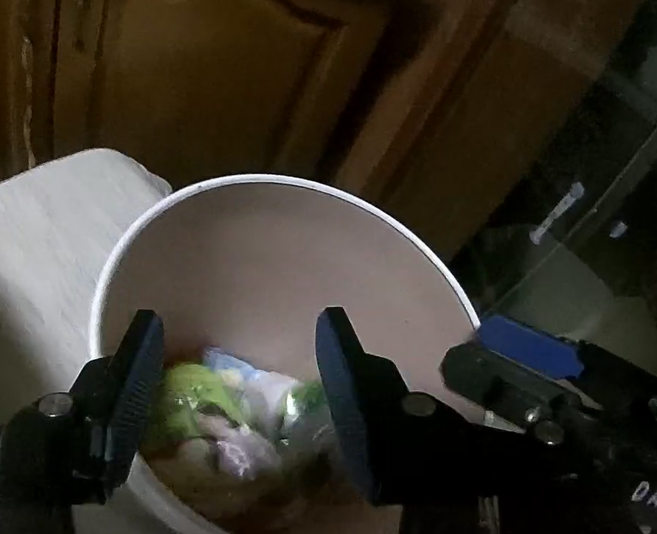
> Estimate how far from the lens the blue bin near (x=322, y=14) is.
This photo doesn't show any blue bin.
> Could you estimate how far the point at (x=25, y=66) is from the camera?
Around 0.475 meters.
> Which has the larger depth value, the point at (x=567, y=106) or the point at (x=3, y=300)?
The point at (x=567, y=106).
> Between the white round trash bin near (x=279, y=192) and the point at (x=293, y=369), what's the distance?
Around 0.166 meters.
